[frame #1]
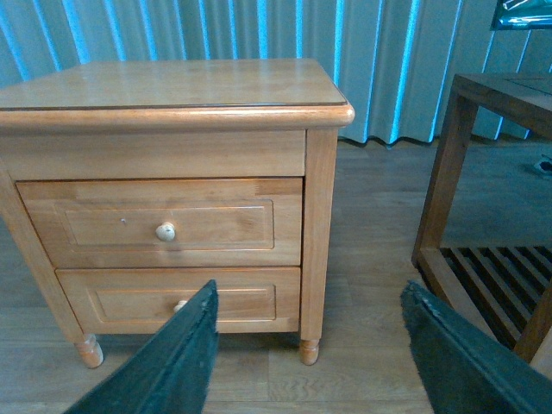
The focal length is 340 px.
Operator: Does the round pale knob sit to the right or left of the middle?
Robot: left
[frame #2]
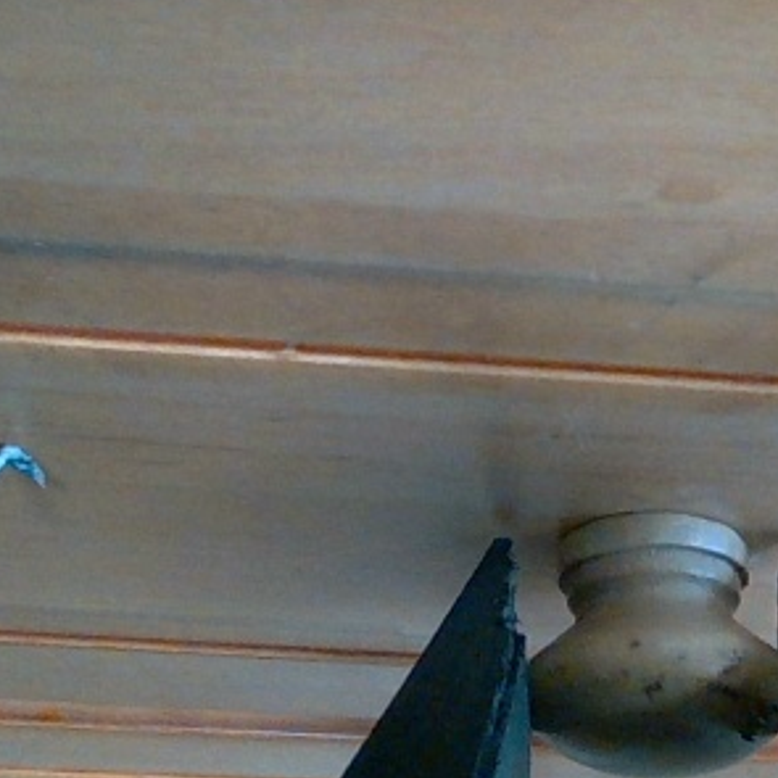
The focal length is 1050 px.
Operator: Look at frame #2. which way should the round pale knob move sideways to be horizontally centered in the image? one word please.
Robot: left
